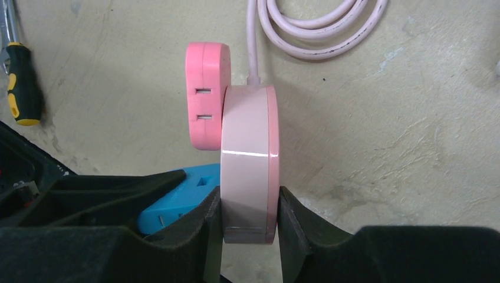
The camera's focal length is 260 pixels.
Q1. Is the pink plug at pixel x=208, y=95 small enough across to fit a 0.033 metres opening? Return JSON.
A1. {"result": true}

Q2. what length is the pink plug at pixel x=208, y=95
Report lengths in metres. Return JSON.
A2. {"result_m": 0.053}

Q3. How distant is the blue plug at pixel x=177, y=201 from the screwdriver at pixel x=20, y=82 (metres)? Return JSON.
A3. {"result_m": 0.291}

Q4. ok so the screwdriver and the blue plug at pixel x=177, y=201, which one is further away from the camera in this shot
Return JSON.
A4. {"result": "screwdriver"}

